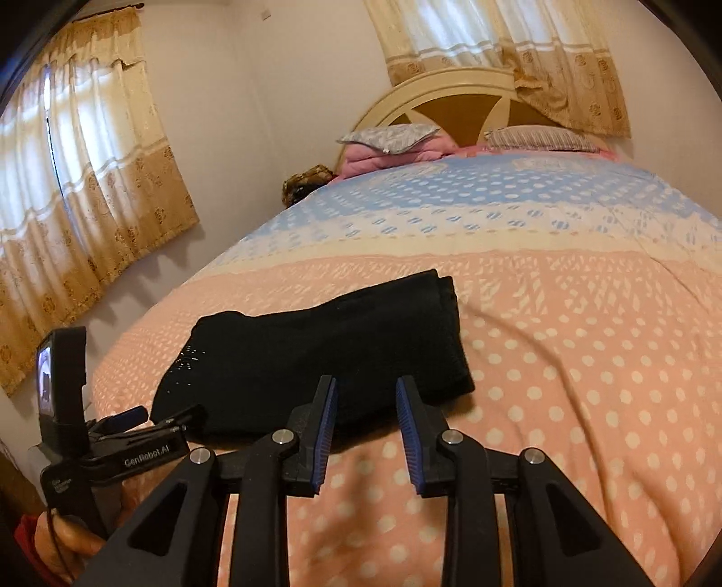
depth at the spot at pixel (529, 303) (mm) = 207
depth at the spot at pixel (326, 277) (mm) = 387
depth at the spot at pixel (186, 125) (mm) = 1158
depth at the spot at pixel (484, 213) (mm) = 424
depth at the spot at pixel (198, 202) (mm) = 1373
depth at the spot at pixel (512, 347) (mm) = 174
